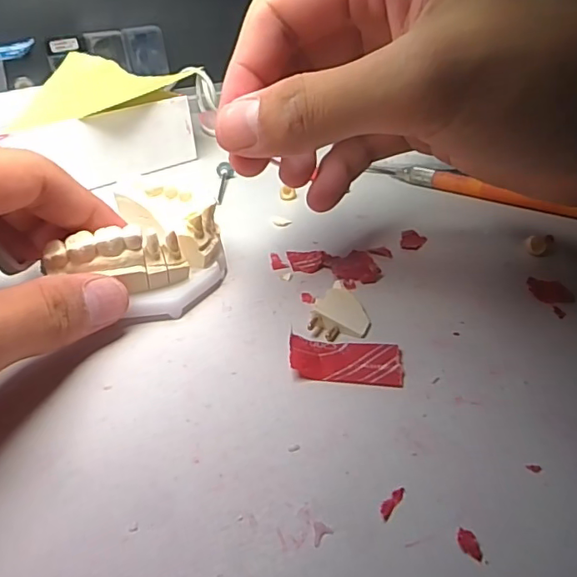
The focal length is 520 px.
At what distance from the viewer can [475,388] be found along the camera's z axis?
14.7cm

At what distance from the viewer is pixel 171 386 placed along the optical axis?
155mm

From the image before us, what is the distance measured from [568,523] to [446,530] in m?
0.027

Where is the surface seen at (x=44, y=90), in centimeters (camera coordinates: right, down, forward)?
(-17.5, -14.2, 37.0)

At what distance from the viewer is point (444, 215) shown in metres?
0.244

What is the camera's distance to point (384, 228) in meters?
0.235

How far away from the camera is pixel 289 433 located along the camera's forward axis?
137mm

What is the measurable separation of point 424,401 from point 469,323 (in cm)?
4.1

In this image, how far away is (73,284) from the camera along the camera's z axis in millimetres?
160

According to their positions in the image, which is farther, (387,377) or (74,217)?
(74,217)

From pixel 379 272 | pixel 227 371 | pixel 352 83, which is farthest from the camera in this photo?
pixel 379 272

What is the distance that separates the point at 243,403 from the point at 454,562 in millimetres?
67

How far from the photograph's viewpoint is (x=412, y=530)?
4.40 inches

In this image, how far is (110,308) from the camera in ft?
0.558

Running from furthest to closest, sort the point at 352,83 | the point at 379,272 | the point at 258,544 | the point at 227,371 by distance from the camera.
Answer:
1. the point at 379,272
2. the point at 227,371
3. the point at 352,83
4. the point at 258,544

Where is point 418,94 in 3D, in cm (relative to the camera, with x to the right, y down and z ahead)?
(3.2, -4.8, 12.9)

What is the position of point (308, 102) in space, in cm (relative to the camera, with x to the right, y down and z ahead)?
(0.6, -5.2, 14.3)

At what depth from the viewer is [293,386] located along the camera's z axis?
0.498ft

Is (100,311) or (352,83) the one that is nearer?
(352,83)

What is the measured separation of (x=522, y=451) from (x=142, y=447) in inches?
3.81

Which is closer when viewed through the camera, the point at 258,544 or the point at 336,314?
the point at 258,544

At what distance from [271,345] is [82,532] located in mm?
76

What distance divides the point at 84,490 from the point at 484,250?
16.9 cm
